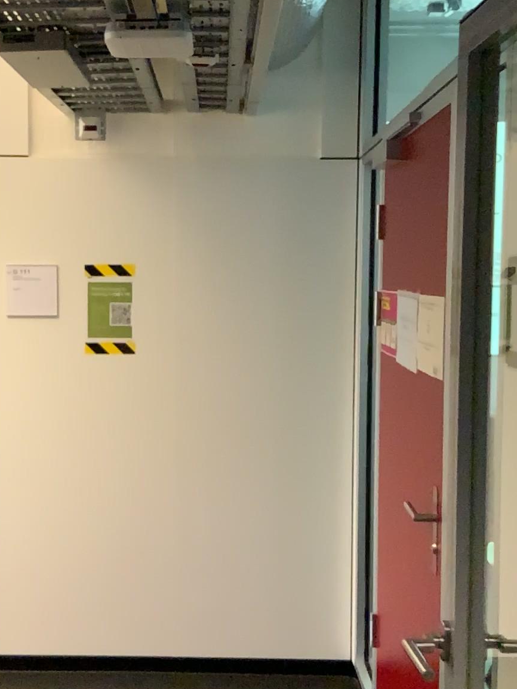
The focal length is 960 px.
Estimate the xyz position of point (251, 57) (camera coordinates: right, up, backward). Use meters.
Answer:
(-0.02, 0.90, -3.00)

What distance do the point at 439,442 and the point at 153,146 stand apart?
193 cm

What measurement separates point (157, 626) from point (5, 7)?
8.66 feet

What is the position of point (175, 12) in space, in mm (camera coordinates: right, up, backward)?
(-209, 833, -2385)

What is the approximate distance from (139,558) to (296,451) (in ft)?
2.58

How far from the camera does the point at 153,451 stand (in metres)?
3.95

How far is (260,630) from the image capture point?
13.2 ft

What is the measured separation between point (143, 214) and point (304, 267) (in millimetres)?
691

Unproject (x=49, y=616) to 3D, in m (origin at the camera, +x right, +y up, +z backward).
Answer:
(-0.87, -1.13, -3.98)

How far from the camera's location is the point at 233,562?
3.99 m

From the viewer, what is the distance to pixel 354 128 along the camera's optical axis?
12.7 feet

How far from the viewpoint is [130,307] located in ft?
12.8

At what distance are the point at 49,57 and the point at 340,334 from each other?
5.53ft

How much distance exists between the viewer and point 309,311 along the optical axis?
3932mm

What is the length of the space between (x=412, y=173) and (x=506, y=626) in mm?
1477

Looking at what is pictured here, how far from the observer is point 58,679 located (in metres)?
3.92

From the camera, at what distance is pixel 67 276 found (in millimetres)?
3886

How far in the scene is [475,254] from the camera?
5.26 ft
